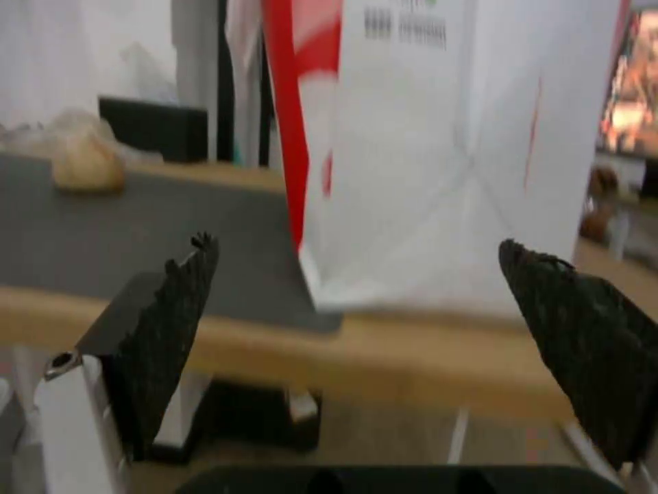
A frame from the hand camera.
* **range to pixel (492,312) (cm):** 24.6
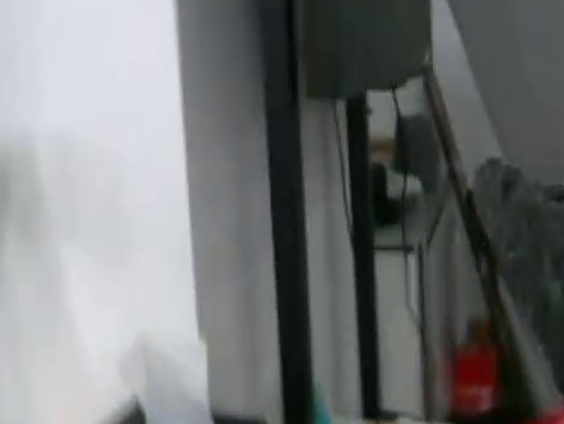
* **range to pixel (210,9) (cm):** 84.0
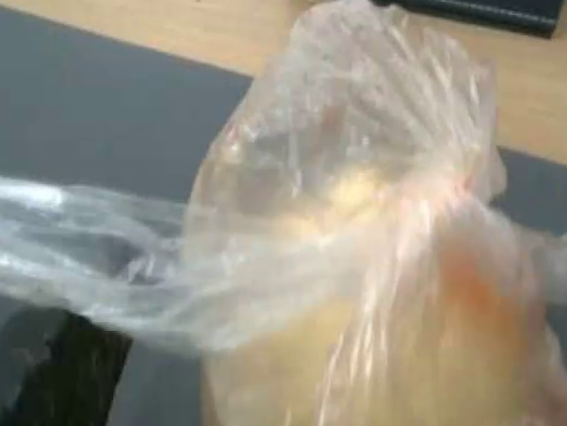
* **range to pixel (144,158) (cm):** 22.9
